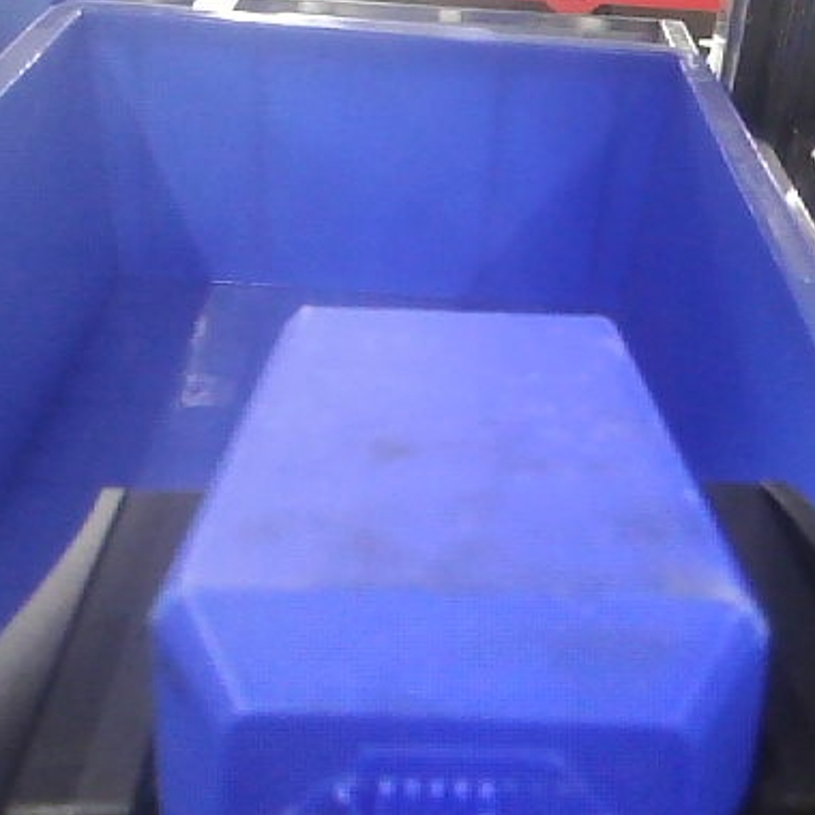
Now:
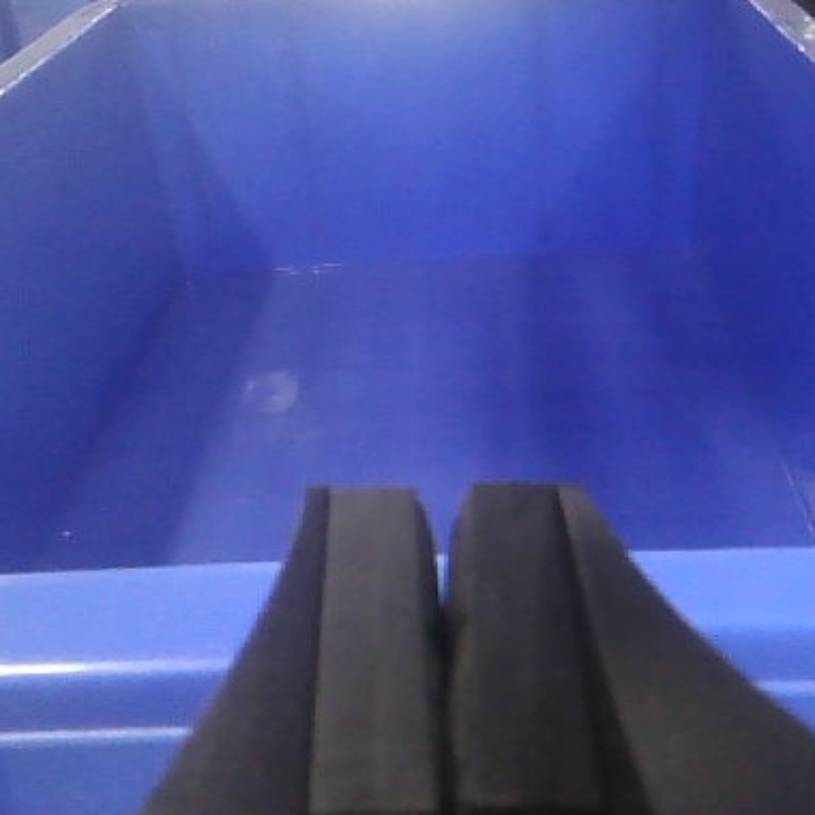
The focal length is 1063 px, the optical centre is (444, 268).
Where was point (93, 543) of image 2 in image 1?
[16, 582]
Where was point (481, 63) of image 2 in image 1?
[441, 115]
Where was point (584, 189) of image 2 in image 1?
[525, 244]
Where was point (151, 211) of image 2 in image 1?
[96, 220]
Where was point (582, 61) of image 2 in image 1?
[539, 126]
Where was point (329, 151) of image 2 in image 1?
[281, 177]
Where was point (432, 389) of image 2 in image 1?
hidden
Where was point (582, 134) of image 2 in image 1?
[529, 193]
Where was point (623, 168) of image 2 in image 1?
[564, 229]
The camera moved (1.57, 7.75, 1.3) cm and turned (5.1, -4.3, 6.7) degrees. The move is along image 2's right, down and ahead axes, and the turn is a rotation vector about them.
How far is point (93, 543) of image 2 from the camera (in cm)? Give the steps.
In image 1: (16, 582)
Lens distortion: small
Corrected for the turn = (16, 582) rotated by (-5.1, 4.3, -6.7) degrees = (139, 722)
Parallax in y = 722 − 543 = 179 px
Pixels from centre = 722 − 268 = 454 px
Depth = (focal length × move down − pixels from centre × move ahead) ÷ parallax = (1063 × 7.75 − 454 × 1.3) ÷ 179 = (8238.25 − 590.2) ÷ 179 = 7648.05 ÷ 179 = 42.7 cm
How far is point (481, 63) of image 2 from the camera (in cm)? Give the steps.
In image 1: (441, 115)
Lens distortion: small
Corrected for the turn = (441, 115) rotated by (-5.1, 4.3, -6.7) degrees = (508, 207)
Parallax in y = 207 − 63 = 144 px
Pixels from centre = 207 − 268 = -61 px
Depth = (focal length × move down − pixels from centre × move ahead) ÷ parallax = (1063 × 7.75 − (-61) × 1.3) ÷ 144 = (8238.25 − (-79.3)) ÷ 144 = 8317.55 ÷ 144 = 57.8 cm
